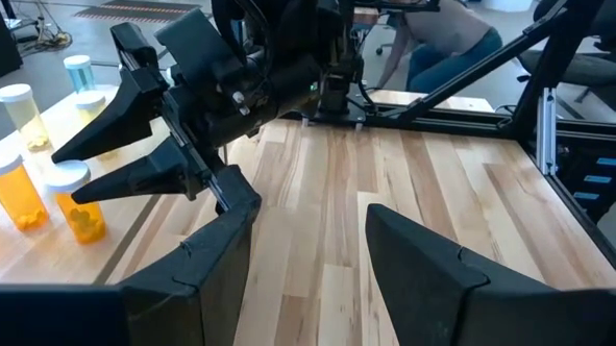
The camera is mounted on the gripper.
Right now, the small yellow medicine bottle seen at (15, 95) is 33 cm from the gripper tips.
